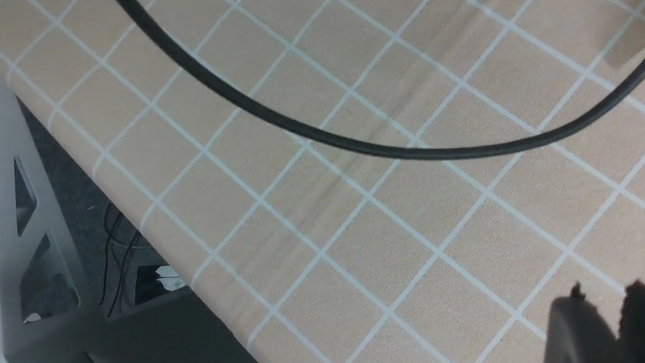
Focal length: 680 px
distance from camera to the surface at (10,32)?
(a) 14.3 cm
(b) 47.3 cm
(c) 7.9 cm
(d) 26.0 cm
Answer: b
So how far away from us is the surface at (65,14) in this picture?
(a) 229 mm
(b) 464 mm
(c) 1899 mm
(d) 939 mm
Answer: b
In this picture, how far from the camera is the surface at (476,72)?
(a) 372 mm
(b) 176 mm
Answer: a
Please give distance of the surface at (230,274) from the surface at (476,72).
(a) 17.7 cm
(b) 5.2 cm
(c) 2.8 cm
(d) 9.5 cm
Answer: a
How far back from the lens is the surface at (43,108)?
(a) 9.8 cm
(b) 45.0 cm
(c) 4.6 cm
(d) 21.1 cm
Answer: b
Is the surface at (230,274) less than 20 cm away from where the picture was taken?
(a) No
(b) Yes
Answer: a
